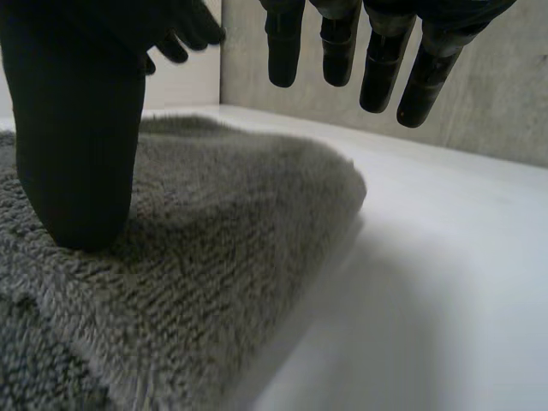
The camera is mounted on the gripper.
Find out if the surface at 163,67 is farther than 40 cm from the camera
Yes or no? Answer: Yes.
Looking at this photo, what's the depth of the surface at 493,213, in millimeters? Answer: The camera is 351 mm from the surface at 493,213.
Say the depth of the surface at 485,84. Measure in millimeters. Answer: Around 528 mm.
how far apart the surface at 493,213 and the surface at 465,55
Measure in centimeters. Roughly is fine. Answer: It's about 32 cm.
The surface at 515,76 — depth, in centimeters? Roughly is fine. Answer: It's about 50 cm away.
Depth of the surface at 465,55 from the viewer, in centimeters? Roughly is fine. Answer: I'd estimate 54 cm.
